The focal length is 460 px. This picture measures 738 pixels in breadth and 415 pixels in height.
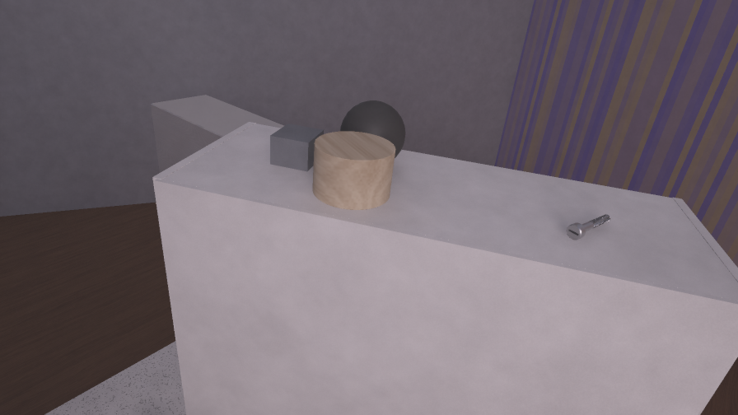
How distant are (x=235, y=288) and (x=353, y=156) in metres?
0.151

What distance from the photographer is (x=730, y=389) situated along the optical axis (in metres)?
1.994

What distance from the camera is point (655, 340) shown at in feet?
0.978

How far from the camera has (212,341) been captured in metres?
0.409

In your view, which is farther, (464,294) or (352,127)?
(352,127)

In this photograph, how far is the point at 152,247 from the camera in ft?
8.283

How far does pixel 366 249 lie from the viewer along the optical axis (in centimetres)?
32.4

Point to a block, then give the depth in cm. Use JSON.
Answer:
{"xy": [294, 146], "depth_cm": 37.8}

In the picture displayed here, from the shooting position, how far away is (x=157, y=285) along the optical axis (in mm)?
2251

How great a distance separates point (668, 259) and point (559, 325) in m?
0.087

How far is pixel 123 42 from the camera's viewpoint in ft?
8.149

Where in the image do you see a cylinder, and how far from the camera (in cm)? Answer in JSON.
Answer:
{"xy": [352, 170], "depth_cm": 31.8}

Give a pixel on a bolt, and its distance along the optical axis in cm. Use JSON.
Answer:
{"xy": [580, 230], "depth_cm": 31.8}

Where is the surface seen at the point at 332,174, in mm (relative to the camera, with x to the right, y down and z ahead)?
(-26, -24, 323)

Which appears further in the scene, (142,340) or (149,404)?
(142,340)

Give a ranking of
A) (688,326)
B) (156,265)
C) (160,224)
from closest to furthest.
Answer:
(688,326), (160,224), (156,265)

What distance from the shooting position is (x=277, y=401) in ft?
1.388

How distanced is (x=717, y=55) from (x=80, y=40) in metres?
3.244

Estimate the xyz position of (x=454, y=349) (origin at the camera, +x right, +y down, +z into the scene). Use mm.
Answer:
(64, 107, 344)

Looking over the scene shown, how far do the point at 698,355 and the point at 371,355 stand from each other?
223 millimetres
